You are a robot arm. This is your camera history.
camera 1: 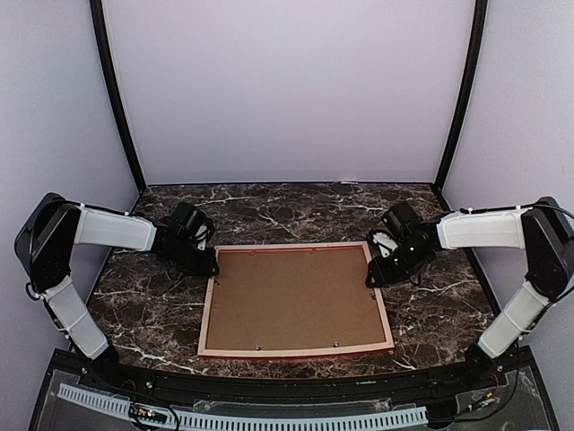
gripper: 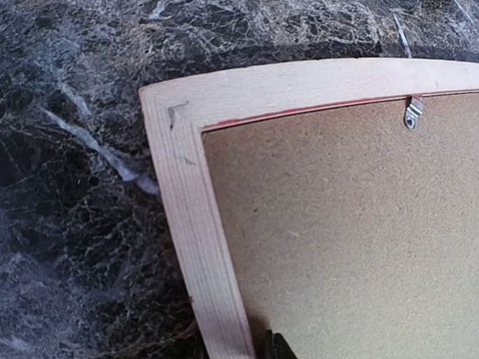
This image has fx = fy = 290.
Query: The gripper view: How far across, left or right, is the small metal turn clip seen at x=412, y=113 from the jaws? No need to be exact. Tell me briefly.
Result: Estimate: 0.08 metres to the right.
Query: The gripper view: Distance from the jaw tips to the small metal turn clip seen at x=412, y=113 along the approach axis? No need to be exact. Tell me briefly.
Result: About 0.05 metres, forward only.
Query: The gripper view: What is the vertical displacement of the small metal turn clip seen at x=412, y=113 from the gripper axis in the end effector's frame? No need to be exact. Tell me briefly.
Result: Approximately 0.07 metres up.
